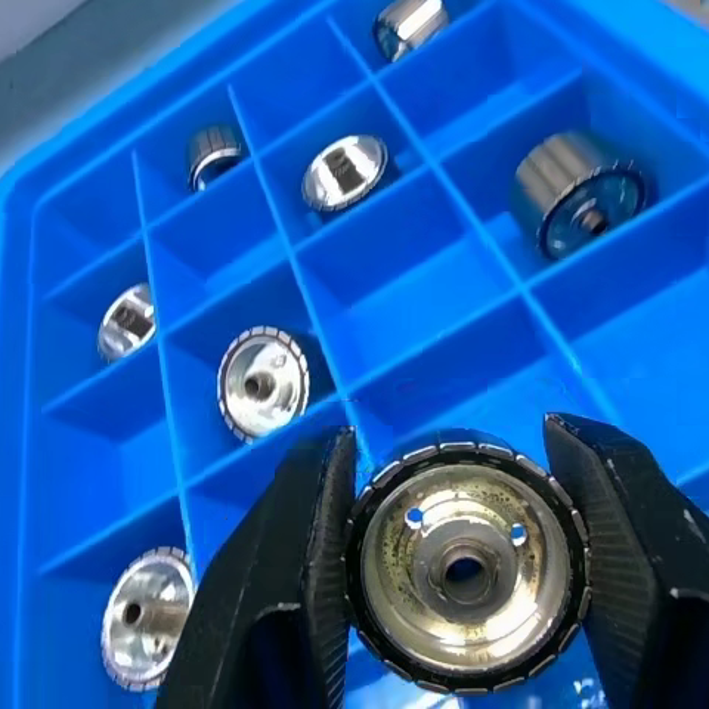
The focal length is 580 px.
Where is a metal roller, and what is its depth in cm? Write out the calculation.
Location: (575, 191)
Edges: (518, 220), (624, 157)
Size in the image = sqrt((624 - 518)**2 + (220 - 157)**2) = 123 px
Real size ~ 3.2 cm
Depth = focal length * real size / size in the image = 580 * 3.2 / 123 = 15.1 cm
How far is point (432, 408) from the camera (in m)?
0.168
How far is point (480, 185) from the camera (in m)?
0.184
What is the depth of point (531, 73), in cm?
20.0
